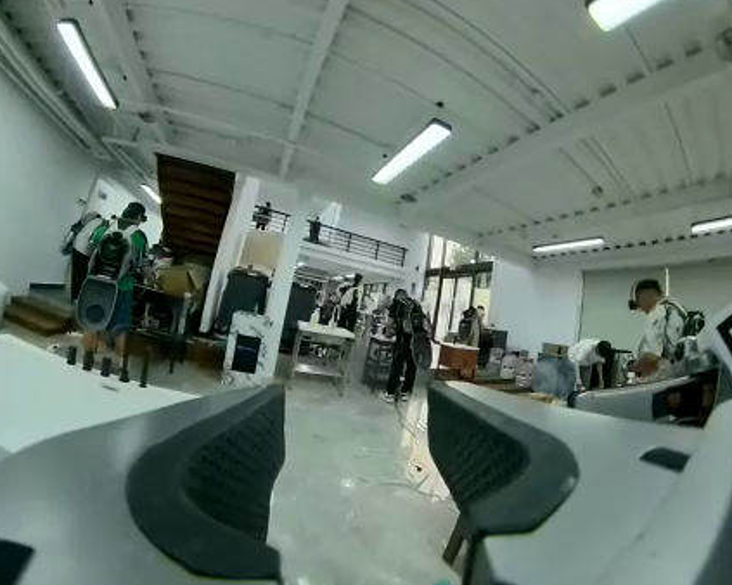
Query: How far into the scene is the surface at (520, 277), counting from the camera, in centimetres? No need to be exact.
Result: 576 centimetres
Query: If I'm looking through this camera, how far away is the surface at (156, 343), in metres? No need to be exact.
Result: 2.75 metres
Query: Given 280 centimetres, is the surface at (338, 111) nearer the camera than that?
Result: yes
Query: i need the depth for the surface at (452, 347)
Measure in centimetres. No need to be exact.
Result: 447 centimetres
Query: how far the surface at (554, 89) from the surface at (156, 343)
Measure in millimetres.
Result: 4795 millimetres
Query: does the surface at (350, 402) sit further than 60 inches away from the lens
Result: yes
